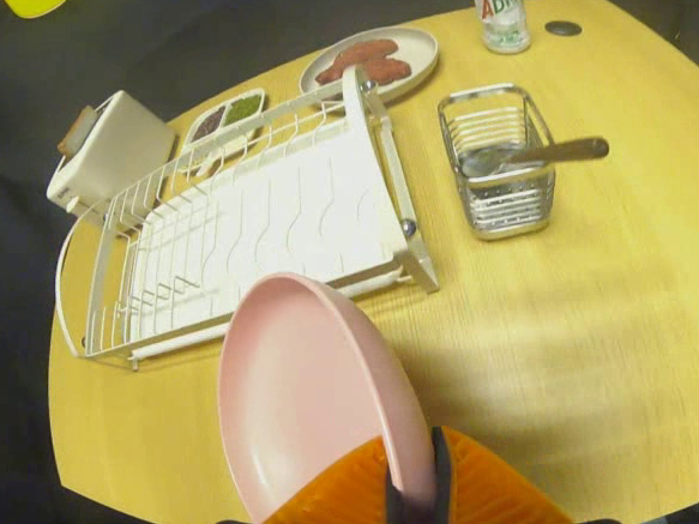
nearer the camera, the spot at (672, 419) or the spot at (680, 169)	the spot at (672, 419)
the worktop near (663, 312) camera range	22cm
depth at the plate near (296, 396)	22cm
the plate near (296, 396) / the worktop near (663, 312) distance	27cm
